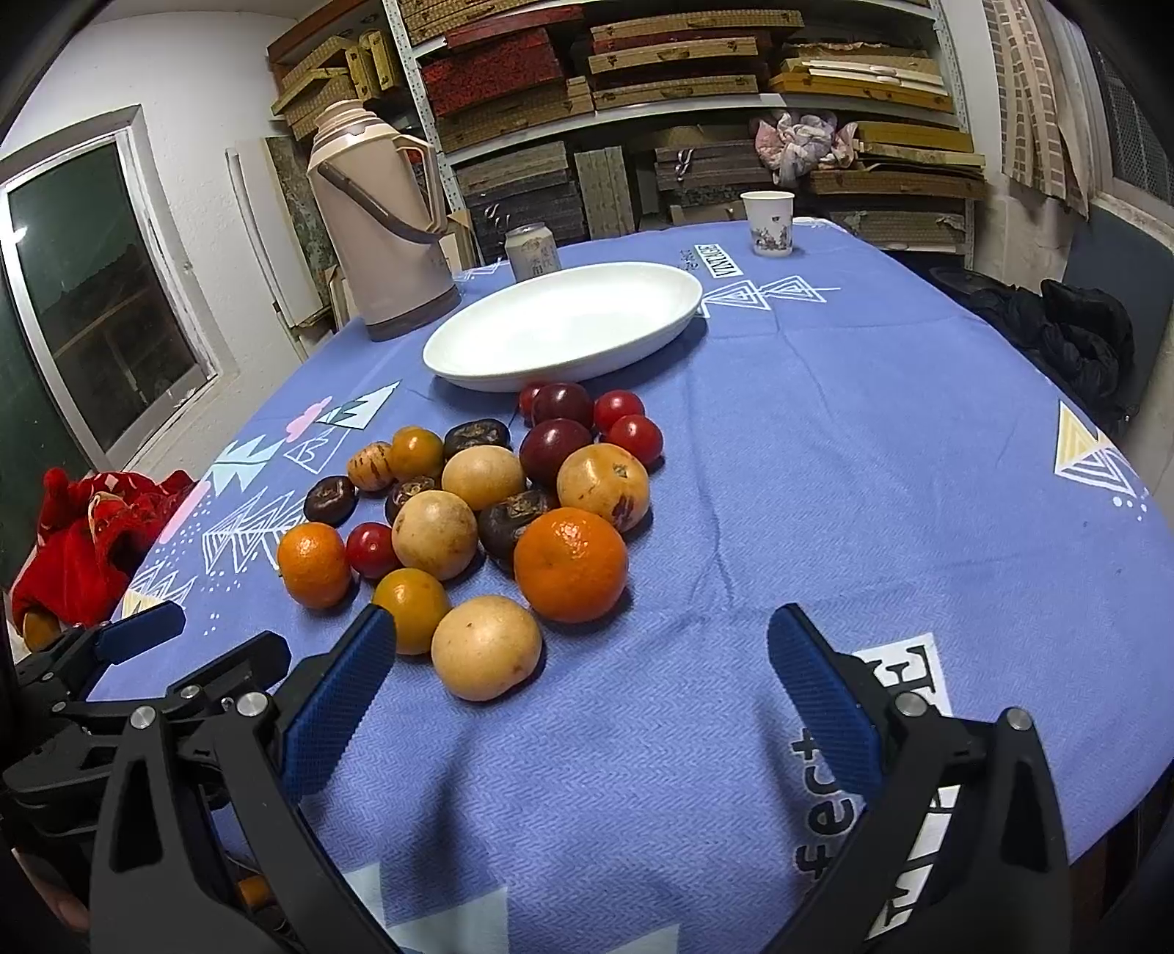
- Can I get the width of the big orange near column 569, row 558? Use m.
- 0.044 m
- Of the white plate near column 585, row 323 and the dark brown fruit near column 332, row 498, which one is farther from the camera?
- the white plate
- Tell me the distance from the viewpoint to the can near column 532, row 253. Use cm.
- 52.0 cm
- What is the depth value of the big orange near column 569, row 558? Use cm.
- 16.4 cm
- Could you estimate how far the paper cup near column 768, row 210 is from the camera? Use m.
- 0.456 m
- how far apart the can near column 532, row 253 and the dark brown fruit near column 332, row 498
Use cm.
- 40.4 cm
